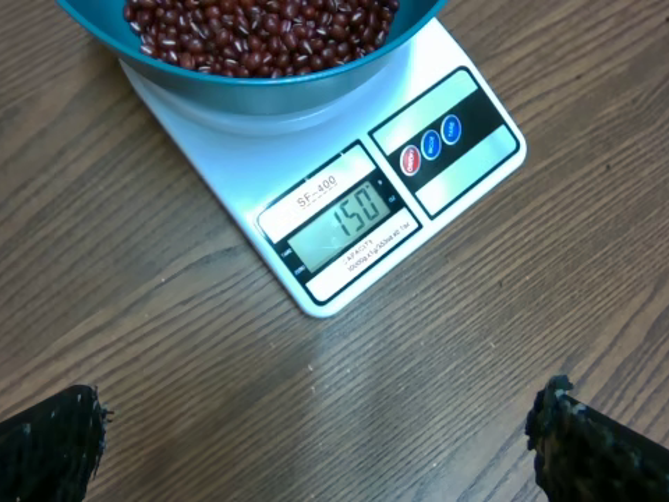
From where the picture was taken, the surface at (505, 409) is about 23.9 cm away.
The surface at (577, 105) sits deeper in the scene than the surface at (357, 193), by 4.4 cm.
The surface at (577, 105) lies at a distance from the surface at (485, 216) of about 9.4 cm.
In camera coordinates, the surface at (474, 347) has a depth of 24.2 cm.
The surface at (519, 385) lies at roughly 24.2 cm from the camera.
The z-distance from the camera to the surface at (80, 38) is 24.3 cm.
